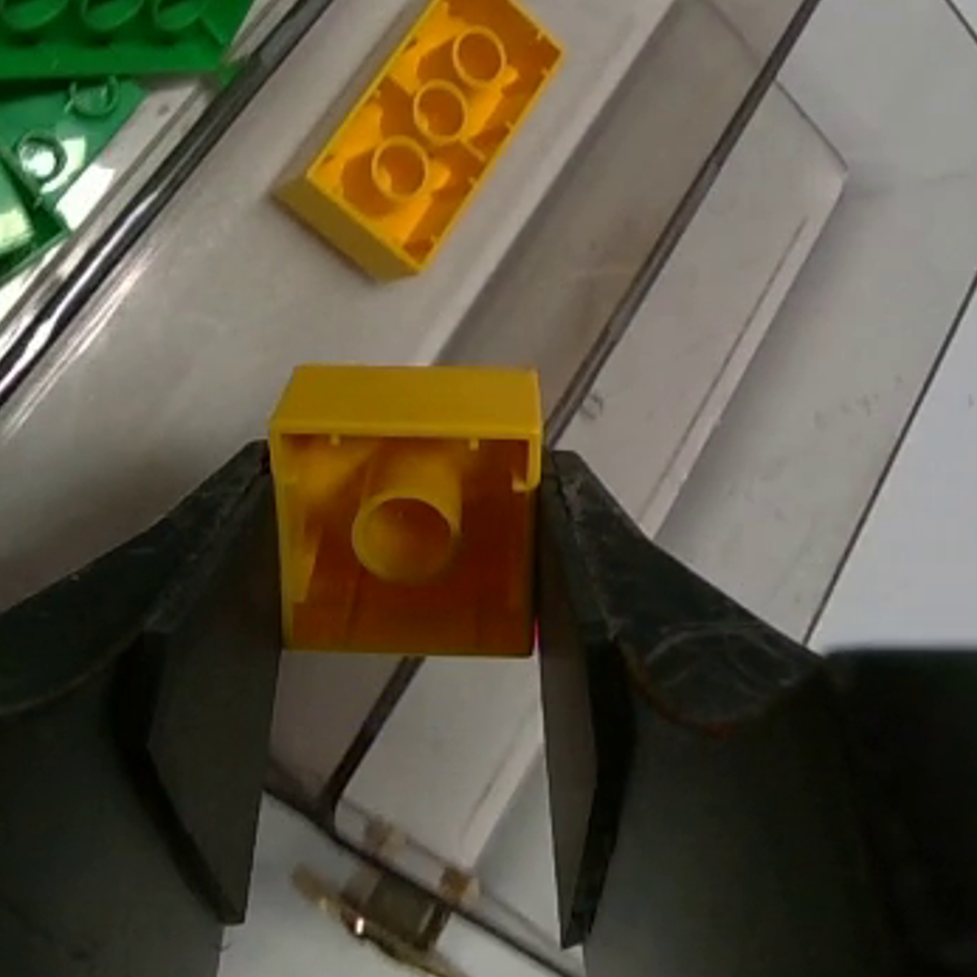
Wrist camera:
To reach the yellow lego near column 406, row 558, which way would the containers near column 784, row 29 need to slide across the image, right or left?
1) right
2) left
2
Seen from the wrist camera, is moving the orange lego near column 432, row 114 toward the containers near column 784, row 29 a move to the right or to the left?
1) left
2) right
2
Is the orange lego near column 432, row 114 broader than 1.4 cm?
1) No
2) Yes
2
Look at the yellow lego near column 406, row 558. Is the containers near column 784, row 29 closer to the camera than that, or farther?
1) farther
2) closer
1
To put the yellow lego near column 406, row 558 at the containers near column 784, row 29, which way in the frame must it move? Choose up or down.
1) down
2) up
2
Which is it for the yellow lego near column 406, row 558 to reach the orange lego near column 432, row 114: farther from the camera, or closer to it?
1) farther
2) closer
1
Should the orange lego near column 432, row 114 go down or up in the frame in order to reach the yellow lego near column 406, row 558?
1) down
2) up
1
